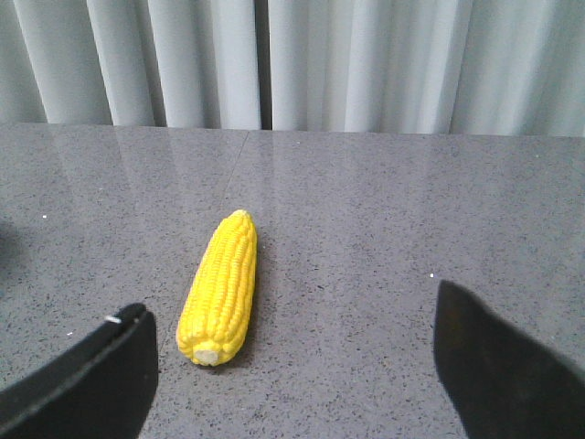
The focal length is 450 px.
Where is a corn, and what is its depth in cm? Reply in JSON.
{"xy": [212, 328], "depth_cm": 31.9}
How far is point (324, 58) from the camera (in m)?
0.679
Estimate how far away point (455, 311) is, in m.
0.103
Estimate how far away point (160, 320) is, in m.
0.381
